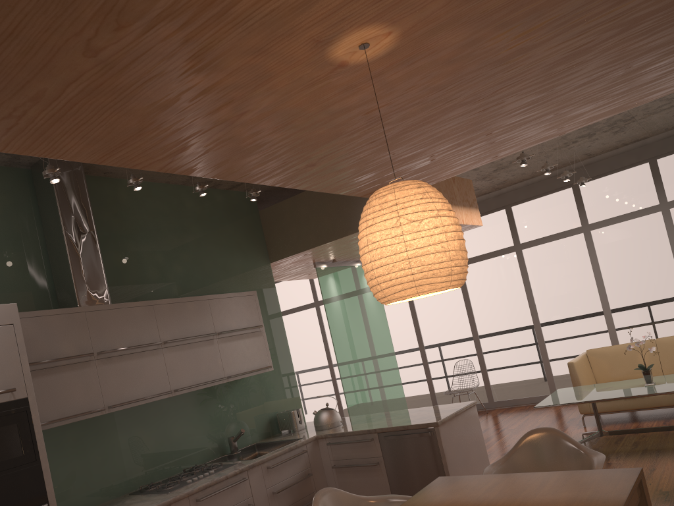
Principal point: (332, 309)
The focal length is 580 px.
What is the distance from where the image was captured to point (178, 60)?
2.13m

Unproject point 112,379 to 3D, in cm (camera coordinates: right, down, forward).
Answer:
(-152, 49, 403)

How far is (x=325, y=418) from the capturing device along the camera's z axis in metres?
5.29

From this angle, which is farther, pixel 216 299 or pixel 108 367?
pixel 216 299

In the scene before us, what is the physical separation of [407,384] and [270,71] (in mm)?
8503

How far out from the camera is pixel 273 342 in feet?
19.5

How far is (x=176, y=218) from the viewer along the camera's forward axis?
17.3 feet

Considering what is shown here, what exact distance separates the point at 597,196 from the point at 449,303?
279cm

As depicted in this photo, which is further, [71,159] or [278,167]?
[278,167]

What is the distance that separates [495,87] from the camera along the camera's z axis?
10.2ft

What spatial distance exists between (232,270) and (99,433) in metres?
2.07

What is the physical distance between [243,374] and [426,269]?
3.15 metres

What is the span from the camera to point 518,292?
909 cm

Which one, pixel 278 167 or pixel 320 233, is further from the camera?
pixel 320 233

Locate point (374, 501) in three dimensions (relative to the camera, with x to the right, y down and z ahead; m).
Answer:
(0.24, 1.12, 3.39)

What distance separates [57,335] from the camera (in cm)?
378

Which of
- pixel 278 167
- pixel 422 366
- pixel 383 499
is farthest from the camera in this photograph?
pixel 422 366

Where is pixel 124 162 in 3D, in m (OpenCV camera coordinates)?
(-1.06, -0.75, 2.97)

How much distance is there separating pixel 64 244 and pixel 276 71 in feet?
7.96

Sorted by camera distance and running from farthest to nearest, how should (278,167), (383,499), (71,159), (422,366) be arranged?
(422,366), (278,167), (383,499), (71,159)

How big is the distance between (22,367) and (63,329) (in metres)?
0.60

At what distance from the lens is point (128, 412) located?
177 inches

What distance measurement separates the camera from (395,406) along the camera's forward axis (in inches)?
299
